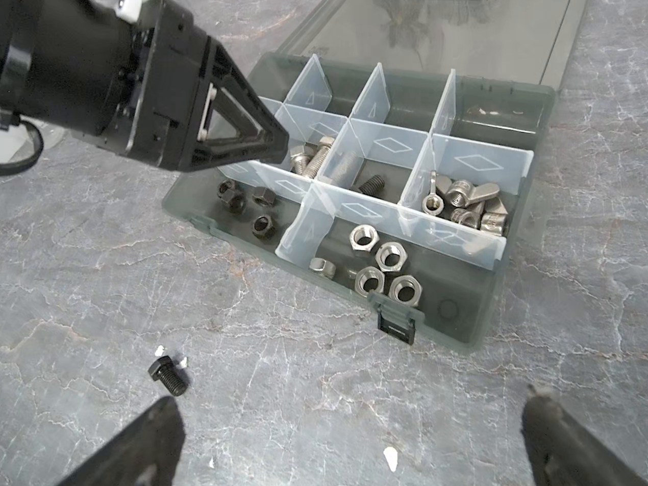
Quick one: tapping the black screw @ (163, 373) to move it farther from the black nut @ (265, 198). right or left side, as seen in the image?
right
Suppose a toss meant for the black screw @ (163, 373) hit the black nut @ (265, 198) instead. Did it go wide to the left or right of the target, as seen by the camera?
right
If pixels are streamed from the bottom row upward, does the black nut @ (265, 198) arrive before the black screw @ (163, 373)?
no
